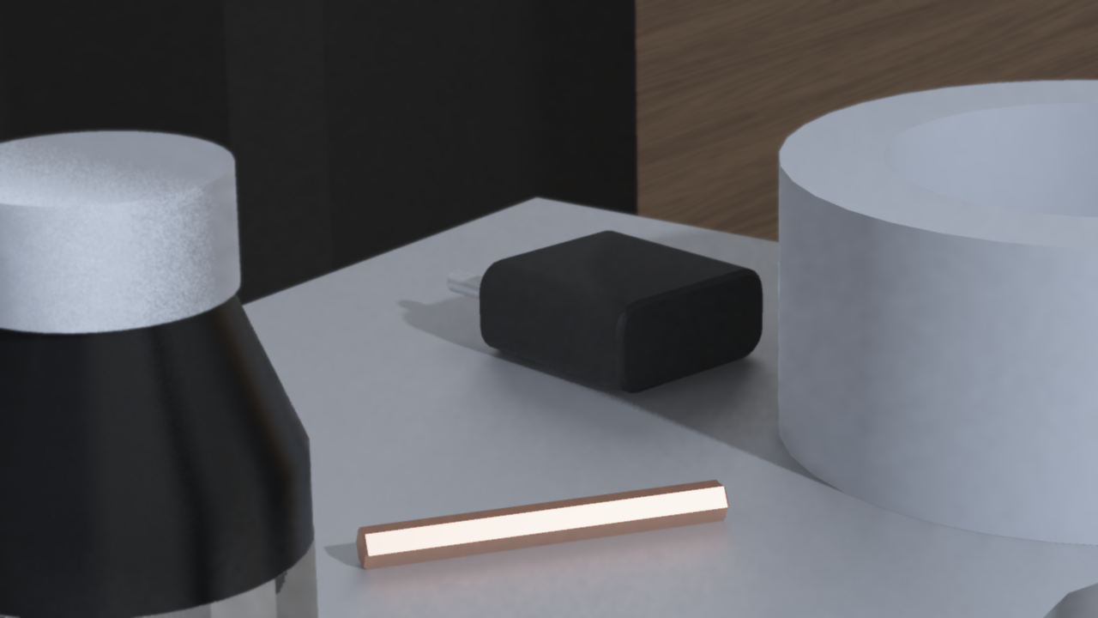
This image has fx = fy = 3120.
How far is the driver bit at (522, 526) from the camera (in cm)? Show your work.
Real size ≈ 6.0 cm
Edge pixels: (357, 549), (727, 499)
Apparent size = √((727 − 357)² + (549 − 499)²) = 373 px
Depth = focal length × real size / apparent size = 3120 × 6.0 / 373 = 50.2 cm
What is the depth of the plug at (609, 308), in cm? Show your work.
Real size ≈ 5.2 cm
Edge pixels: (485, 274), (754, 348)
Apparent size = √((754 − 485)² + (348 − 274)²) = 279 px
Depth = focal length × real size / apparent size = 3120 × 5.2 / 279 = 58.2 cm
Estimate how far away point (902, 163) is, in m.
0.544
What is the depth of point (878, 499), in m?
0.504
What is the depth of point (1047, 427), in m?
0.483
